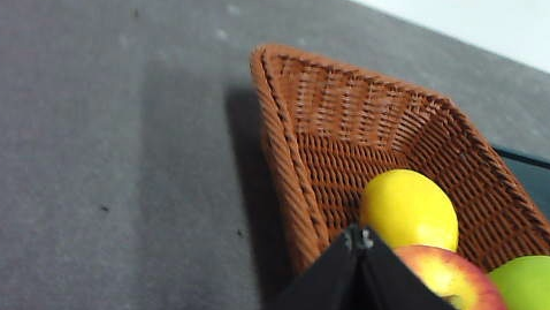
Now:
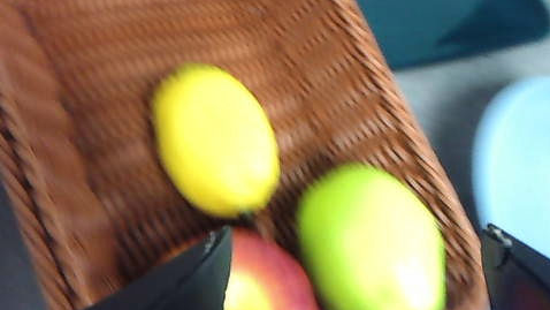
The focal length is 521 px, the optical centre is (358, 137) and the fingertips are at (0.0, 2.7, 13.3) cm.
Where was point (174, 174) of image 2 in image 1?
[379, 223]
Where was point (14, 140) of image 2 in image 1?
[295, 164]
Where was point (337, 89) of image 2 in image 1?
[492, 226]
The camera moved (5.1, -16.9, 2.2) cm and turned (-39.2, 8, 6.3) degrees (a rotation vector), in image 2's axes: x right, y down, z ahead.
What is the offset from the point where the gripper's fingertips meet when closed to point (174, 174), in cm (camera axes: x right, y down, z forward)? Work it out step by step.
Same point in image 1: (379, 223)
Lens distortion: small
With the camera's turn undone = (379, 223) rotated by (39.2, -8, -6.3) degrees = (289, -161)
Disparity in y = -161 - 174 = -335 px
Pixels from centre = -161 - 137 = -298 px
Depth = (focal length × move down - pixels from centre × move ahead) / disparity = (521 × (-16.9) - (-298) × 2.2) / (-335) = (-8804.9 - (-655.6)) / (-335) = -8149.3 / (-335) = 24.3 cm
Right of the camera = (x - centre x) × depth / focal length = (174 - 358) × 24.3 / 521 = -8.6 cm
Down from the camera = (y - centre y) × depth / focal length = (174 - 137) × 24.3 / 521 = 1.7 cm
From the fingertips = (right, down, depth) - fingertips = (-8.6, 1.7, 24.3) - (0.0, 2.7, 13.3) = (-8.6, -1.0, 11.0) cm
Between the fingers? no
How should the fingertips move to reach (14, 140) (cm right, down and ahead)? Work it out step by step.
Same point in image 1: (295, 164)
Lens distortion: small
With the camera's turn undone = (295, 164) rotated by (39.2, -8, -6.3) degrees = (172, -236)
Disparity in y = -236 - 140 = -376 px
Pixels from centre = -236 - 137 = -373 px
Depth = (focal length × move down - pixels from centre × move ahead) / disparity = (521 × (-16.9) - (-373) × 2.2) / (-376) = (-8804.9 - (-820.6)) / (-376) = -7984.3 / (-376) = 21.2 cm
Right of the camera = (x - centre x) × depth / focal length = (14 - 358) × 21.2 / 521 = -14.0 cm
Down from the camera = (y - centre y) × depth / focal length = (140 - 137) × 21.2 / 521 = 0.1 cm
From the fingertips = (right, down, depth) - fingertips = (-14.0, 0.1, 21.2) - (0.0, 2.7, 13.3) = (-14.0, -2.6, 7.9) cm
Between the fingers? no
